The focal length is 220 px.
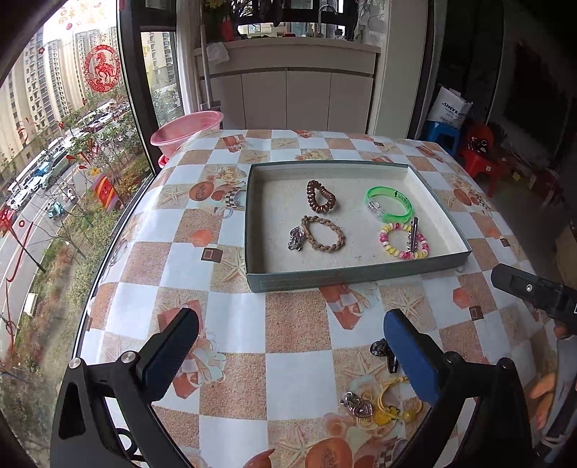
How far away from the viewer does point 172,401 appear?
148 millimetres

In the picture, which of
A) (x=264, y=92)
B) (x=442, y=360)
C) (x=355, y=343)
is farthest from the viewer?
(x=264, y=92)

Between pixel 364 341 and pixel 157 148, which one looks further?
pixel 157 148

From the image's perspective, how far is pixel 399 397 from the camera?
15.8cm

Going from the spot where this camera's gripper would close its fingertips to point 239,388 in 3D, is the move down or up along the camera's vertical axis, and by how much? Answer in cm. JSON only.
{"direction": "down", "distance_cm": 9.5}

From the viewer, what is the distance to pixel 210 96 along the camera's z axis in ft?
3.676

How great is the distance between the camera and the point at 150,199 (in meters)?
0.320

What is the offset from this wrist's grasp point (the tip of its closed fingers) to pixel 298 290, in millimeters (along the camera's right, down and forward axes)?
(8, 13, 107)

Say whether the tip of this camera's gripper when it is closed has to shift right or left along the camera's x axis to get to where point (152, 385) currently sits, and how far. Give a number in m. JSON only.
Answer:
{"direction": "left", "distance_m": 0.050}

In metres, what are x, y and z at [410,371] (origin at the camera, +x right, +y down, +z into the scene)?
(0.049, 0.052, 0.071)

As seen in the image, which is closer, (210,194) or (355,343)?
(355,343)

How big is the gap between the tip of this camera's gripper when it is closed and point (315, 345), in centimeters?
9.4

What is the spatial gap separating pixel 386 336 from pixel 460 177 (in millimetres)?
516

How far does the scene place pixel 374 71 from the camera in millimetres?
1047

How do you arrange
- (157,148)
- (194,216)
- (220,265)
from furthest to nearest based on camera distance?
(157,148), (194,216), (220,265)

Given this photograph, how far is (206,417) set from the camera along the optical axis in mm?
145

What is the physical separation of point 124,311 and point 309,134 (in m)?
0.531

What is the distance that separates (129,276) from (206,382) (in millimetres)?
162

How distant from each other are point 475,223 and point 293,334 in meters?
0.385

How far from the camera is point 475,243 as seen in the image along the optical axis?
281 millimetres

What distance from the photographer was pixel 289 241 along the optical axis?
27.8 centimetres

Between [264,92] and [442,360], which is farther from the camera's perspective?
[264,92]

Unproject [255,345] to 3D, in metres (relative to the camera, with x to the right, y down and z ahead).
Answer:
(-0.034, 0.096, 0.197)

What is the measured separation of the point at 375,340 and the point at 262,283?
129 millimetres

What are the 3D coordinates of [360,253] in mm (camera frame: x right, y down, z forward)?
(85, 10, 264)

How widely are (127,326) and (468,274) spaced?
44.3 centimetres

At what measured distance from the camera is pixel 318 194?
0.337 m
